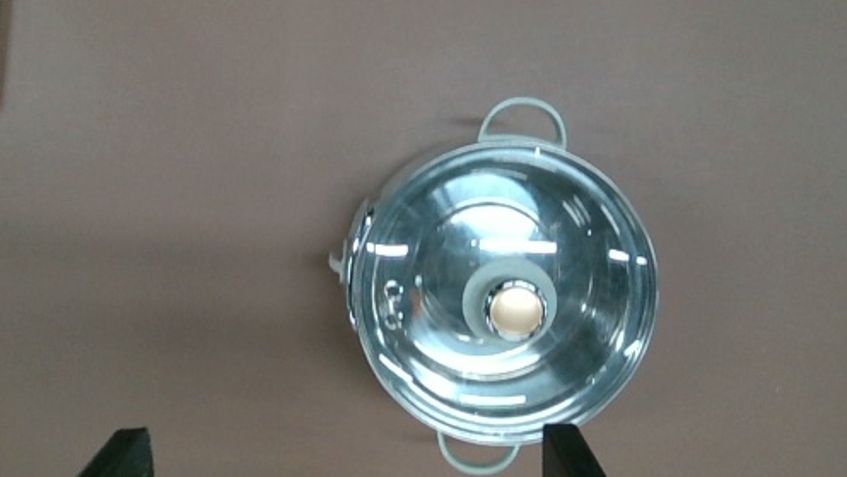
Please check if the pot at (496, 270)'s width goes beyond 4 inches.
yep

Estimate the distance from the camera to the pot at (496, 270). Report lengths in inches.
19.4 inches

